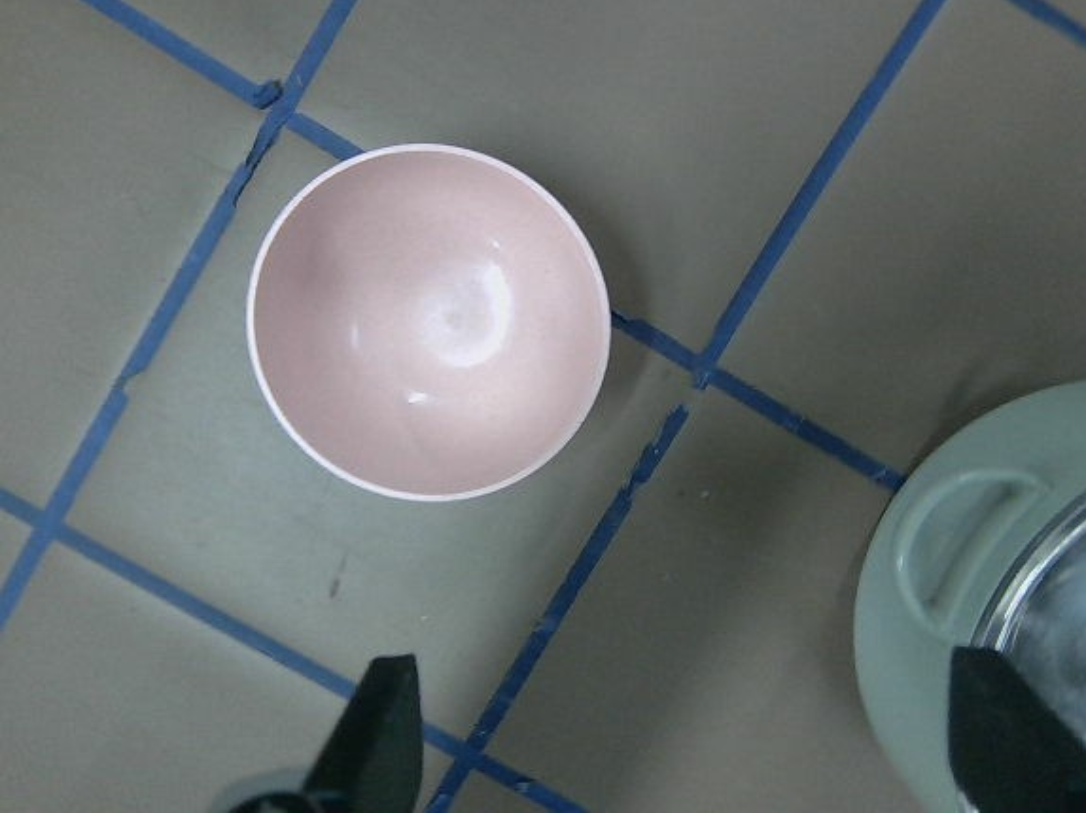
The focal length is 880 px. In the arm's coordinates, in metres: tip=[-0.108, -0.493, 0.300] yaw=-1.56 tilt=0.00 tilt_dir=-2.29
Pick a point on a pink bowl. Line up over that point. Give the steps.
Pink bowl: at (430, 307)
Spot straight below the gripper: (632, 409)
Gap right in the picture: about -0.102 m
Gap up in the picture: about 0.056 m
Picture right, in the arm's axes = (cos(yaw), sin(yaw)) = (cos(-1.56), sin(-1.56)) = (0.011, -1.000)
Picture up, in the arm's axes = (-sin(yaw), cos(yaw)) = (1.000, 0.011)
Move = gap right * picture right + gap up * picture up = -0.102 * (0.011, -1.000) + 0.056 * (1.000, 0.011) = (0.055, 0.103) m
New position = tip + move = (-0.108, -0.493) + (0.055, 0.103) = (-0.053, -0.390) m
Distance to move = sqrt(0.055^2 + 0.103^2) = 0.117 m
Lined up before the move (within 0.02 m)? 0.117 >= 0.02, so no
